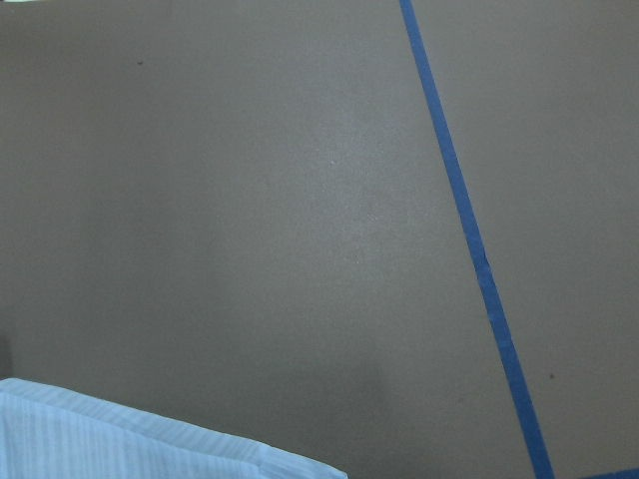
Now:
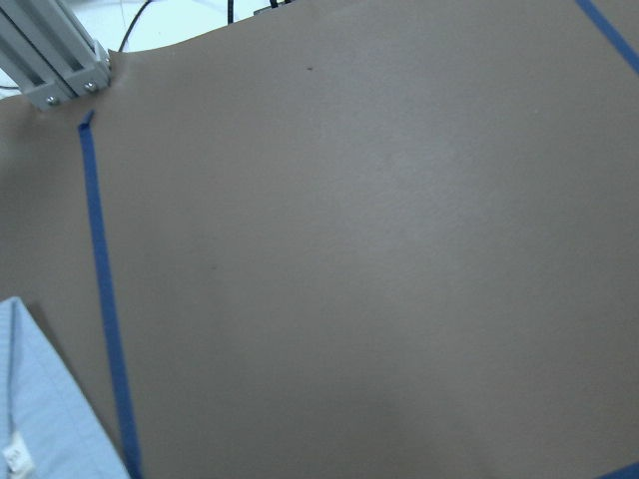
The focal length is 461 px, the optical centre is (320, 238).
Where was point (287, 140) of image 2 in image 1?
[86, 130]
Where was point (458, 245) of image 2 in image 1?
[202, 280]
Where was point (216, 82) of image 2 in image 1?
[43, 52]
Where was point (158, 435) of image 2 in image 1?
out of view
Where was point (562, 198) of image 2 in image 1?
[318, 256]
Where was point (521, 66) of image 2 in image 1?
[338, 117]
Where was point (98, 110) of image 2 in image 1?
out of view
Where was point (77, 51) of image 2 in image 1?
out of view
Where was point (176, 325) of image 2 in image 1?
out of view
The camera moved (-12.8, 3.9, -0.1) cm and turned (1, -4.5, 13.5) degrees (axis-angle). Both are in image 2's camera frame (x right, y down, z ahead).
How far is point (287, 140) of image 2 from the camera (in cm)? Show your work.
In image 1: (86, 130)
Lens distortion: small
Corrected for the turn = (86, 130) rotated by (-1, 4.5, -13.5) degrees = (113, 193)
Shift in x = 113 - 287 = -174 px
Pixels from centre = 113 - 320 = -207 px
Depth = (focal length · move right - pixels from centre · move ahead) / shift = (461 · (-12.8) - (-207) · (-0.1)) / (-174) = (-5900.8 - 20.7) / (-174) = -5921.5 / (-174) = 34.0 cm
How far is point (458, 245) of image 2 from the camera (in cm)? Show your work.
In image 1: (202, 280)
Lens distortion: small
Corrected for the turn = (202, 280) rotated by (-1, 4.5, -13.5) degrees = (253, 309)
Shift in x = 253 - 458 = -205 px
Pixels from centre = 253 - 320 = -67 px
Depth = (focal length · move right - pixels from centre · move ahead) / shift = (461 · (-12.8) - (-67) · (-0.1)) / (-205) = (-5900.8 - 6.7) / (-205) = -5907.5 / (-205) = 28.8 cm
